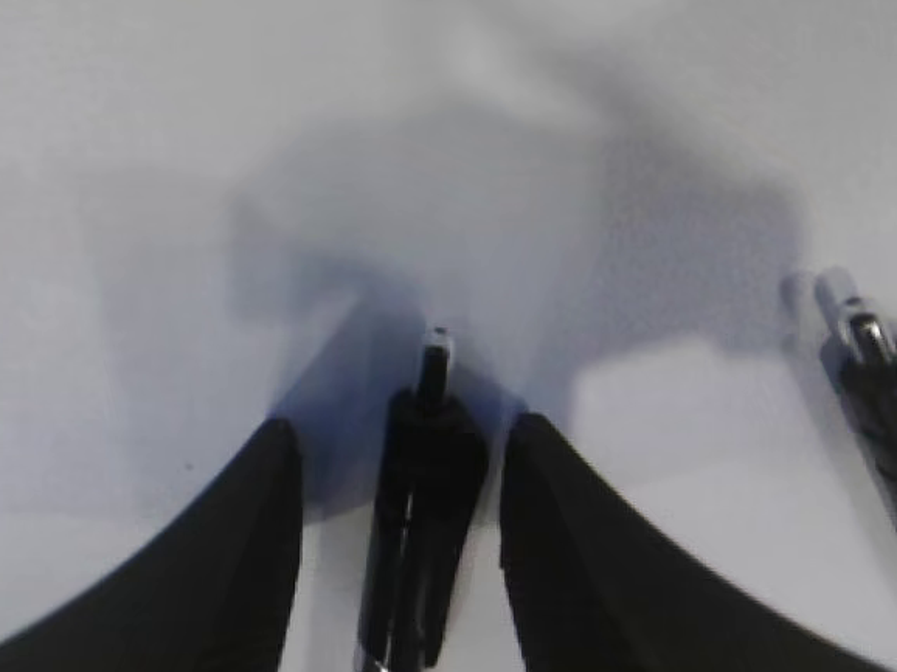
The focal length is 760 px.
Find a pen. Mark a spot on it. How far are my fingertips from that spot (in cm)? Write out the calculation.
Where the fingertips would meet: pixel (396, 439), depth ≈ 12.1 cm
Pen: pixel (433, 464), depth ≈ 11.1 cm
Ahead = object depth - fingertip depth = 11.1 - 12.1 = -1.0 cm
Right of the fingertips ≈ 0.6 cm
Down from the fingertips ≈ 0.2 cm
Straight-line distance = √(ahead² + right² + down²) = √((-1.0)² + 0.6² + 0.2²) = 1.2 cm
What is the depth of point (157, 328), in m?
0.113
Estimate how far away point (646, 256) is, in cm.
11.1
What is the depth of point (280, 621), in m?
0.102
